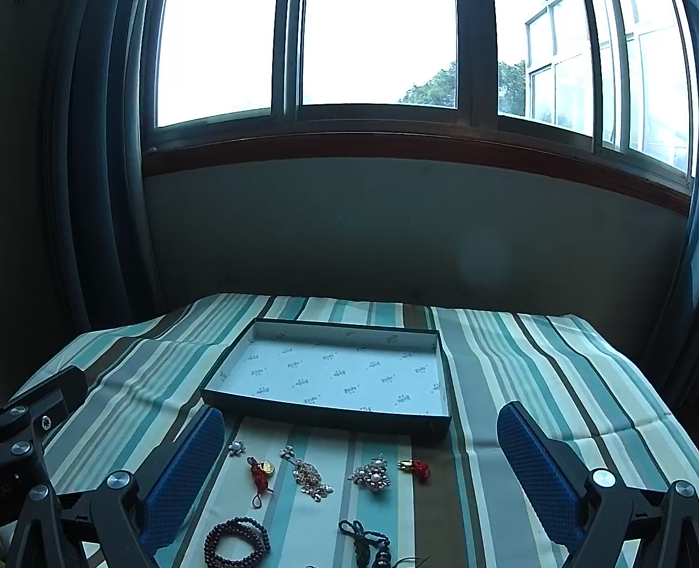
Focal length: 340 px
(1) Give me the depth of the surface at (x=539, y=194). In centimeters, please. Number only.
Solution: 87.1
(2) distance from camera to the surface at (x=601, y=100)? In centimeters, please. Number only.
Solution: 80.3
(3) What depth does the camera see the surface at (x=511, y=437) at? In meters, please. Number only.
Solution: 0.091
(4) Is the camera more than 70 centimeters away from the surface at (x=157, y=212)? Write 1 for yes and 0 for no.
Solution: 1
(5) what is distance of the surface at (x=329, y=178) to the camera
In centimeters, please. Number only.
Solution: 92.7
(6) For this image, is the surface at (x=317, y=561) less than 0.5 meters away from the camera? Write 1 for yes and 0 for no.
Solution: 1
